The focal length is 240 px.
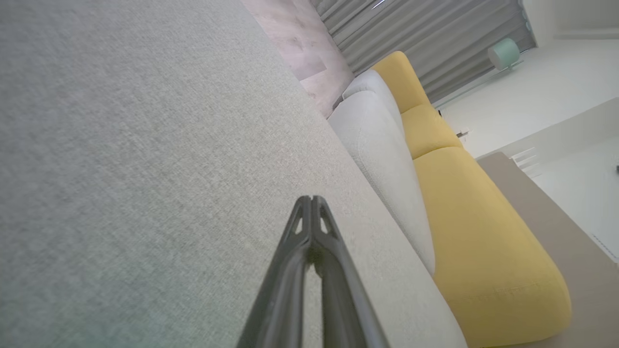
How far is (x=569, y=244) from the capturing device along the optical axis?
3.001 feet

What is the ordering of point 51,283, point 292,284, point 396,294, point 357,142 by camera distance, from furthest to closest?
1. point 357,142
2. point 396,294
3. point 51,283
4. point 292,284

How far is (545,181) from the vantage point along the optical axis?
150.7 centimetres

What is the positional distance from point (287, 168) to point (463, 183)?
47.46 inches

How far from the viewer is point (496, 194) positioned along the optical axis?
102.6 cm

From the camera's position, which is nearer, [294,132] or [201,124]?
[201,124]

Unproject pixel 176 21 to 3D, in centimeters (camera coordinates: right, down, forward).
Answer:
(-11.5, -14.1, 19.8)

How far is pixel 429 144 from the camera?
165.4 centimetres

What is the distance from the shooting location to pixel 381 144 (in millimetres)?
798

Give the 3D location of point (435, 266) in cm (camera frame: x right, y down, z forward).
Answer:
(46.6, 30.2, 85.9)

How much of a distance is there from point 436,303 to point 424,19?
11.581ft

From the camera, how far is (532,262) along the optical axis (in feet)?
2.28

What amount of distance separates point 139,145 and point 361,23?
144.29 inches

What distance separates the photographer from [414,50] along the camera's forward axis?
119.74 inches

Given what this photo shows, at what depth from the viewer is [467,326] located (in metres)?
0.77

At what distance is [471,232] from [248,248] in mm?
994

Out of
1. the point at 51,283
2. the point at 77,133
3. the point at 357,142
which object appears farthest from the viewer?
the point at 357,142

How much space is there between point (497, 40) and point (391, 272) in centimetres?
378.9

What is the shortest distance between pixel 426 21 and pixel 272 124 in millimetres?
3598

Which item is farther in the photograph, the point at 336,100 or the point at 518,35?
the point at 518,35

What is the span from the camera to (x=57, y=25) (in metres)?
0.12

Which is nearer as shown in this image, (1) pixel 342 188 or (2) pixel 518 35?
(1) pixel 342 188

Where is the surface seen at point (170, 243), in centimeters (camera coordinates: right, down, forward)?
(-7.4, 3.1, 12.4)
